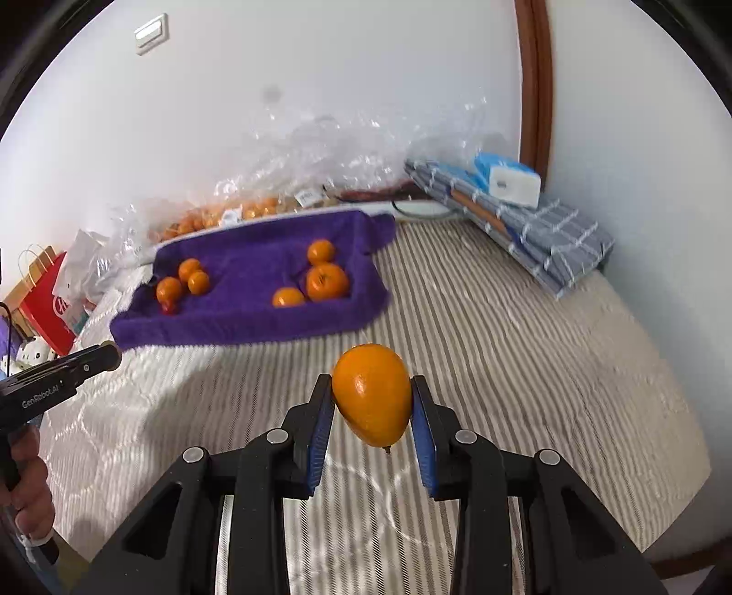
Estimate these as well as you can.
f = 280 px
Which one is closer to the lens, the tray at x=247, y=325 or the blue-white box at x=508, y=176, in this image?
The tray is closer.
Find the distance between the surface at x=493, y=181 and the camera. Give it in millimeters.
371 mm or so.
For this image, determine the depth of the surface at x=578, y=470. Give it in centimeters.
The depth is 14.6 cm.
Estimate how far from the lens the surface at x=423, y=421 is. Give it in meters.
I'd estimate 0.088 m.
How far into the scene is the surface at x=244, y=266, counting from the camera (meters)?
Roughly 0.370 m.
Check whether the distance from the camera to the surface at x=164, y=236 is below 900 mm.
yes
